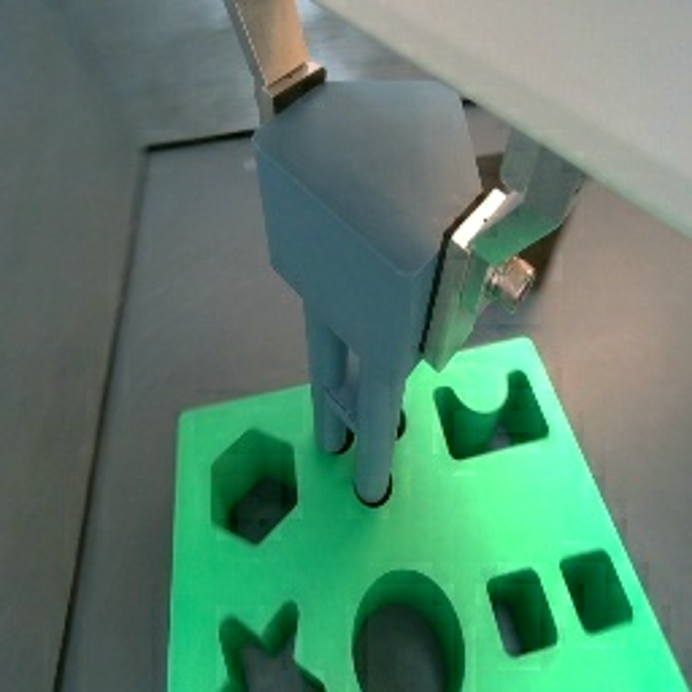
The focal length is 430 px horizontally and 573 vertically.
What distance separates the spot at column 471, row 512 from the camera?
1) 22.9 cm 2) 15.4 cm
1) 22.9 cm

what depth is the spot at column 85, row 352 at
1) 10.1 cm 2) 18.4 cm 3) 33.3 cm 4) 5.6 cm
3) 33.3 cm

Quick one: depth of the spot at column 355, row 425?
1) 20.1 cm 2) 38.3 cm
1) 20.1 cm

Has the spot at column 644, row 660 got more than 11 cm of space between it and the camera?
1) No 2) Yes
2) Yes

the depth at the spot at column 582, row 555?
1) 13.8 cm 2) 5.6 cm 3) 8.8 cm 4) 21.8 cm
4) 21.8 cm

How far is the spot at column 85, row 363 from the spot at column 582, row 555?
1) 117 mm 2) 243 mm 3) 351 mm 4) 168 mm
3) 351 mm

